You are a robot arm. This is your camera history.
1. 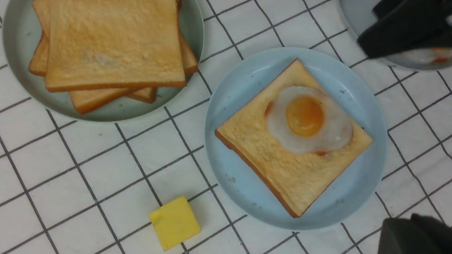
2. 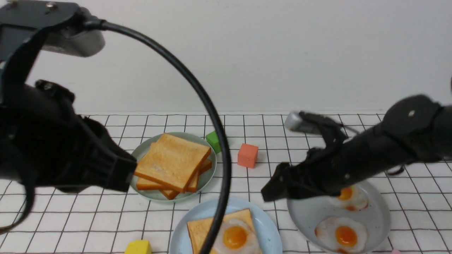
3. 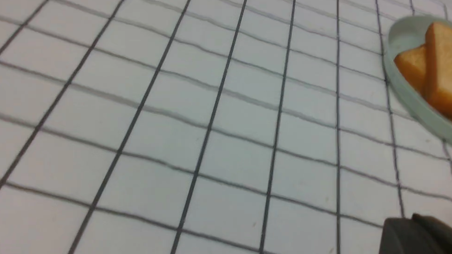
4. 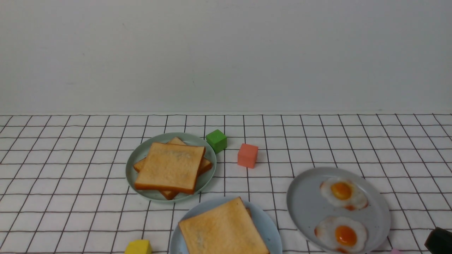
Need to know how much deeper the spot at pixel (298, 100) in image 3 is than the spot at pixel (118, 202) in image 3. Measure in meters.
0.097 m
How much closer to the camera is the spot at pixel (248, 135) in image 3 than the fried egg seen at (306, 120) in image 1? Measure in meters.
0.123 m
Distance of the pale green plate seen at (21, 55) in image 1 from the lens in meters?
0.419 m
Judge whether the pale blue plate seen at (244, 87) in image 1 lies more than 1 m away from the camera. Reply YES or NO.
NO
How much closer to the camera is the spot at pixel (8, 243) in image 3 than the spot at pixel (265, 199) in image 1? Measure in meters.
0.206 m
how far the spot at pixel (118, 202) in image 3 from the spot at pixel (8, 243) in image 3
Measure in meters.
0.055 m
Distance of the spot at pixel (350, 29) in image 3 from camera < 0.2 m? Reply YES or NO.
NO
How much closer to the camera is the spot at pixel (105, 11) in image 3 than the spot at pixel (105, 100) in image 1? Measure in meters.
0.056 m
